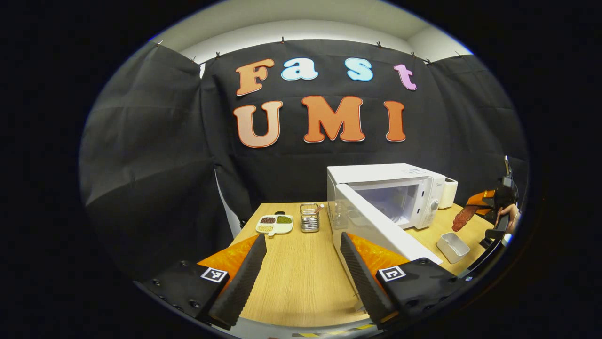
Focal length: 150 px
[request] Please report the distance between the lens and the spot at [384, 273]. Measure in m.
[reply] Maybe 0.063 metres.
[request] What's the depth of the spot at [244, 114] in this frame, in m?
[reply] I'd estimate 0.831 metres.
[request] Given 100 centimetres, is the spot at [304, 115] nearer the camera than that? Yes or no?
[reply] Yes
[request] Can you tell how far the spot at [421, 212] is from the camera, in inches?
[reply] The depth is 15.6 inches.
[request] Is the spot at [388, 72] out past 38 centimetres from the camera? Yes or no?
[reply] Yes
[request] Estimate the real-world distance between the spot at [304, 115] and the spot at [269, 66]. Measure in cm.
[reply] Around 49.0 centimetres.
